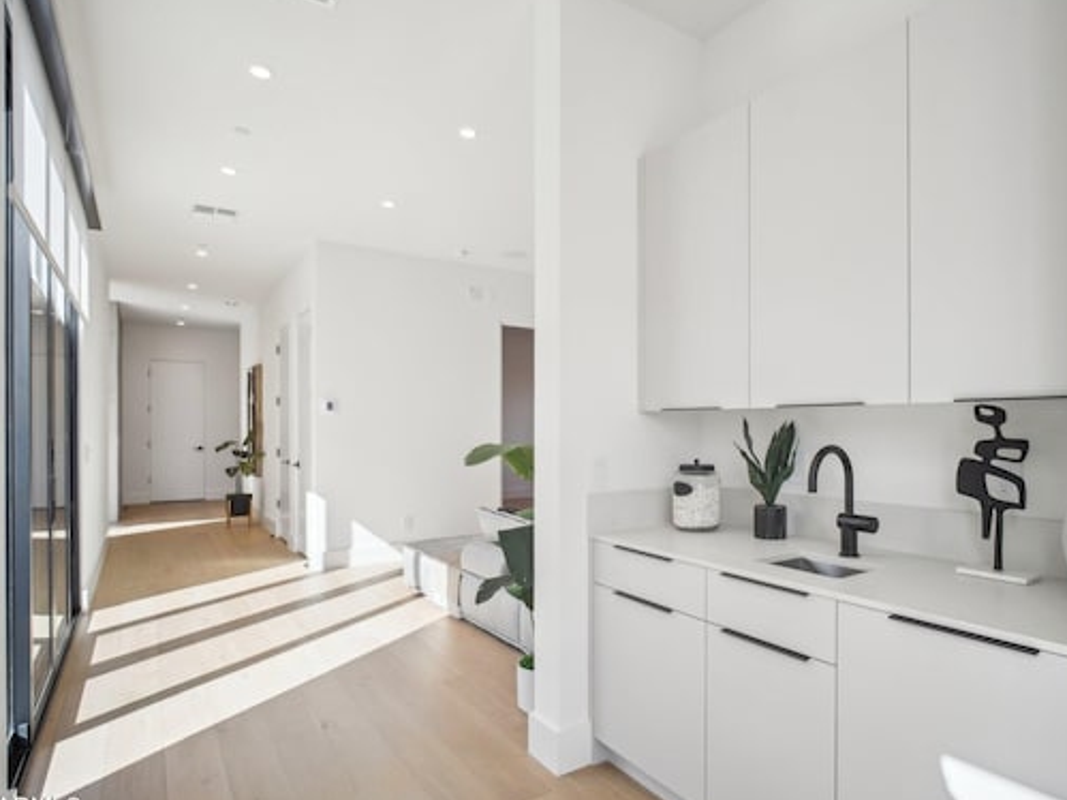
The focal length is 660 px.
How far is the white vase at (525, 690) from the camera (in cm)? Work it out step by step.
Endpoints: (525, 660), (525, 713)
Actual size ≈ 23.0 cm
Apparent size = 713 - 660 = 53 px
Distance from the camera = focal length · actual size / apparent size = 660 · 23.0 / 53 = 286.4 cm
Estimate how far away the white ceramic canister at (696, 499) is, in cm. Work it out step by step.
Endpoints: (697, 459), (697, 531)
Actual size ≈ 28.1 cm
Apparent size = 531 - 459 = 72 px
Distance from the camera = focal length · actual size / apparent size = 660 · 28.1 / 72 = 257.6 cm
